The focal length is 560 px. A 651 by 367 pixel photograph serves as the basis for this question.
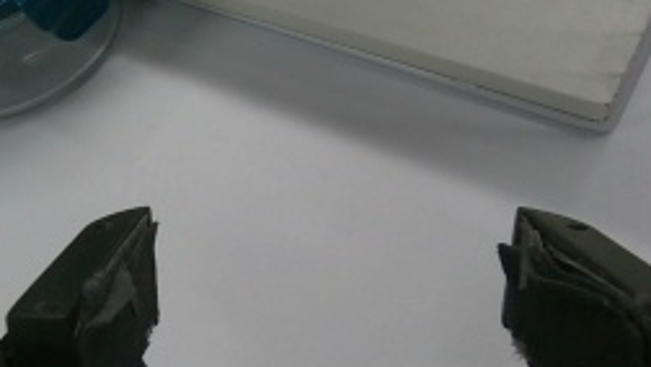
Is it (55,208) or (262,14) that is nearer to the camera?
(55,208)

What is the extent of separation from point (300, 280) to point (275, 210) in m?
0.034

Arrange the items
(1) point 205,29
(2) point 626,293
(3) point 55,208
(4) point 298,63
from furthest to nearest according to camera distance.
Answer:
(1) point 205,29 > (4) point 298,63 > (3) point 55,208 > (2) point 626,293

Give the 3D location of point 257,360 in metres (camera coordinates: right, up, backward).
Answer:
(-0.024, -0.062, -0.193)

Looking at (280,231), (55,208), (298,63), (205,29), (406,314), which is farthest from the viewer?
(205,29)

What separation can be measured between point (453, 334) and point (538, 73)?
4.47 inches

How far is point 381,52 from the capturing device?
10.41 inches

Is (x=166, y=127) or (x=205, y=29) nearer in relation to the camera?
(x=166, y=127)

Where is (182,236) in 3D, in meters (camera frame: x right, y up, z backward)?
(-0.059, -0.022, -0.228)

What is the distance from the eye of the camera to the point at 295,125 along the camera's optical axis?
0.255 meters

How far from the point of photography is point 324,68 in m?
0.273

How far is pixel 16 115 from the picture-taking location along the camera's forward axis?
11.09 inches

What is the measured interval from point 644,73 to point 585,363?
8.04 inches

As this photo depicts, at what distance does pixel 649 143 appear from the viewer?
22.7 centimetres

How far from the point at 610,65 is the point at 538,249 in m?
0.170

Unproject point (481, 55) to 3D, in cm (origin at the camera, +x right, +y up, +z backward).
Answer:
(6.6, 5.4, -24.6)

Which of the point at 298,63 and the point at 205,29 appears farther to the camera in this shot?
the point at 205,29

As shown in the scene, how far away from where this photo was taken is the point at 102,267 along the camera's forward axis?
3.09 inches

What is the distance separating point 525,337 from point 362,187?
0.457 ft

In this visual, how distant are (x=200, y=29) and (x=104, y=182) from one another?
0.103 m

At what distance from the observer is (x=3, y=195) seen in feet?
0.827

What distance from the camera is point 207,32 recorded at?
11.84 inches

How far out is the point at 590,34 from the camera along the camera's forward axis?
0.245m
